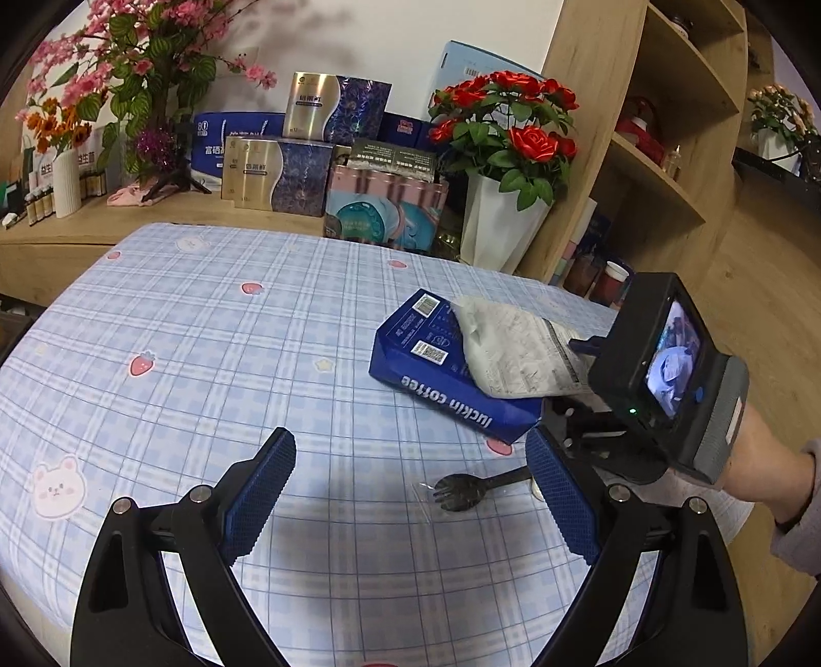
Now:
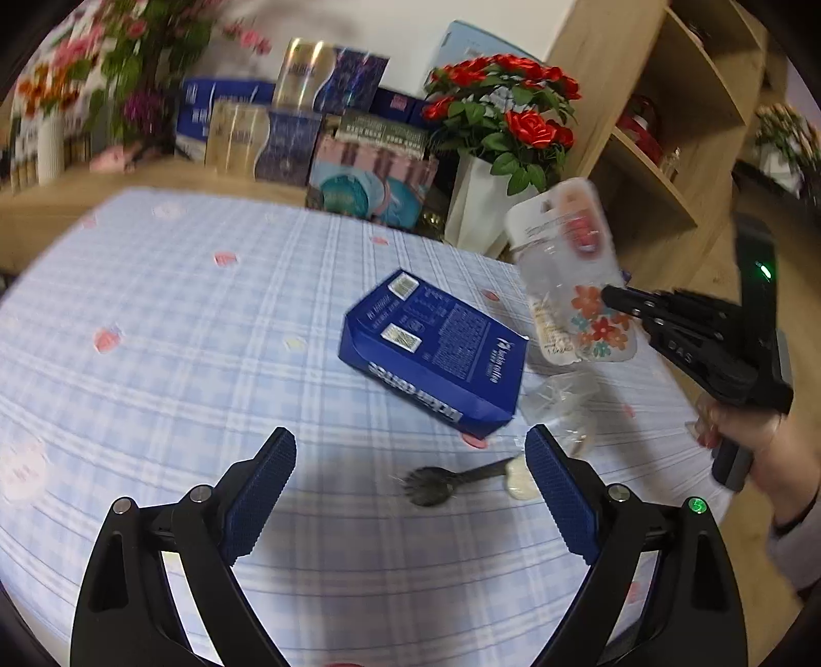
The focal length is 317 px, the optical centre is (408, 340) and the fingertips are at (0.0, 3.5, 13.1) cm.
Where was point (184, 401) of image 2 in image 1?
[221, 420]
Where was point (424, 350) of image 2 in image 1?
[451, 362]
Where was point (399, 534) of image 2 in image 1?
[431, 538]
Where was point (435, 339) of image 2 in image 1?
[461, 352]
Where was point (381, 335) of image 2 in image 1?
[410, 350]
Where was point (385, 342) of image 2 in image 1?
[414, 357]
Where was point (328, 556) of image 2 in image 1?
[362, 560]
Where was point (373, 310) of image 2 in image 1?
[401, 328]
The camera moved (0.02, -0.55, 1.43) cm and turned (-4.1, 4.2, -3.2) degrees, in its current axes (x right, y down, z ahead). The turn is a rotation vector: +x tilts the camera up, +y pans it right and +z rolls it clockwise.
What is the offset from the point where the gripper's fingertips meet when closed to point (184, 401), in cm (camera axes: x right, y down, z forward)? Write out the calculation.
In image 1: (221, 420)
Lens distortion: large, but it has little effect on this depth
Without the rotation = (221, 420) rotated by (4.1, -4.2, 3.2) degrees = (188, 388)
Shift in y = 388 - 401 = -13 px
Pixels from centre = 388 - 340 = 48 px
Depth = (focal length × move down - pixels from centre × move ahead) / shift = (317 × (-0.55) - 48 × 1.43) / (-13) = (-174.35 - 68.64) / (-13) = -242.99 / (-13) = 18.7 cm
Right of the camera ≈ -16.4 cm
Down from the camera ≈ 4.4 cm
From the fingertips = (right, down, depth) - fingertips = (-16.4, 4.4, 18.7) - (0.0, 3.5, 13.1) = (-16.4, 0.9, 5.6) cm
Between the fingers? no
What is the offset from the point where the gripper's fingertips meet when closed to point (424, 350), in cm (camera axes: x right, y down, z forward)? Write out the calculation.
In image 1: (451, 362)
Lens distortion: small
Without the rotation = (451, 362) rotated by (4.1, -4.2, 3.2) degrees = (427, 341)
Shift in y = 341 - 350 = -9 px, too small to triangulate
Depth by eye ≈ 24.4 cm
Right of the camera = (x - centre x) × depth / focal length = (424 - 408) × 24.4 / 317 = 1.2 cm
Down from the camera = (y - centre y) × depth / focal length = (350 - 340) × 24.4 / 317 = 0.8 cm
From the fingertips = (right, down, depth) - fingertips = (1.2, 0.8, 24.4) - (0.0, 3.5, 13.1) = (1.2, -2.7, 11.3) cm
Between the fingers? no
